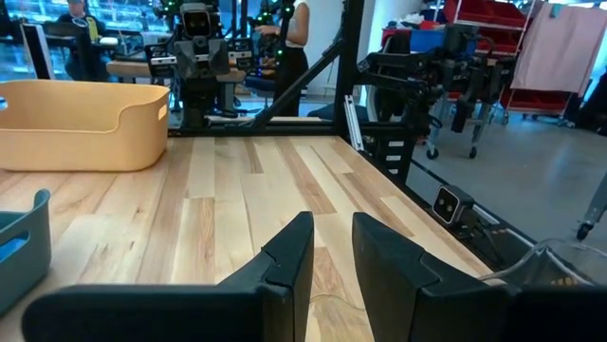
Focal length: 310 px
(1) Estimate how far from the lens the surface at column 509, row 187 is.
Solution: 206.9 centimeters
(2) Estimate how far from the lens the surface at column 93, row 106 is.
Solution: 46.2 centimeters
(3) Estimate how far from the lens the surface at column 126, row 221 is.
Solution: 34.3 centimeters
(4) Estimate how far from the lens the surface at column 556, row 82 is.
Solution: 294.7 centimeters
